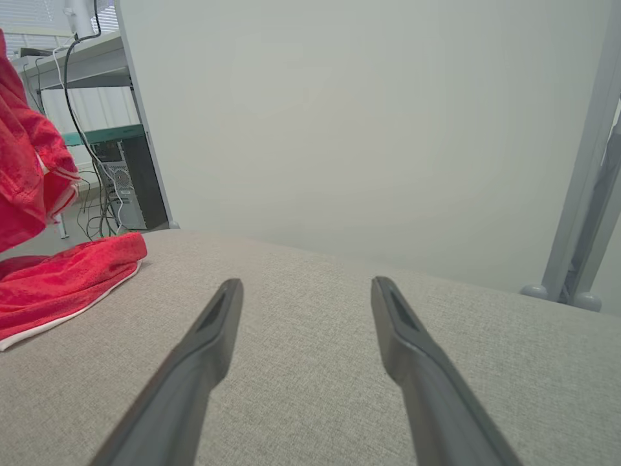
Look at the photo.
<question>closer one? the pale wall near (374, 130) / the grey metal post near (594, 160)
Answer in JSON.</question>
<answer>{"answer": "grey metal post"}</answer>
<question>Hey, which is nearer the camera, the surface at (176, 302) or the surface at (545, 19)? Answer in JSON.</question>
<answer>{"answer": "surface at (176, 302)"}</answer>
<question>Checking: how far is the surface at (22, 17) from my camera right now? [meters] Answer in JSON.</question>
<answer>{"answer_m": 1.824}</answer>
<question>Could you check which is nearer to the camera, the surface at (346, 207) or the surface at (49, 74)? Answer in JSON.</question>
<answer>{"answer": "surface at (346, 207)"}</answer>
